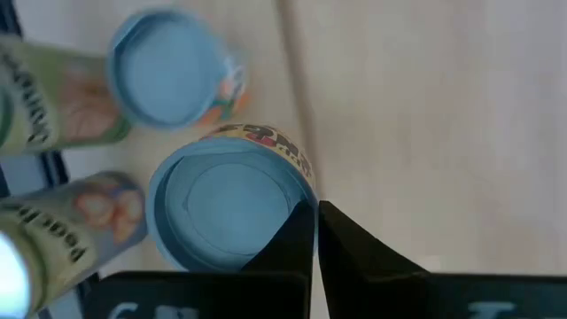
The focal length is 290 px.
the spot at 446,105 to the can located at 225,208 straight line (inches): 8
the can located at 225,208 depth (from camera) (inches): 5
which farther the spot at 184,34 vs the spot at 462,159: spot at 462,159
depth reading for the spot at 93,134 (inches): 7
camera depth of the spot at 446,105 (inches): 9
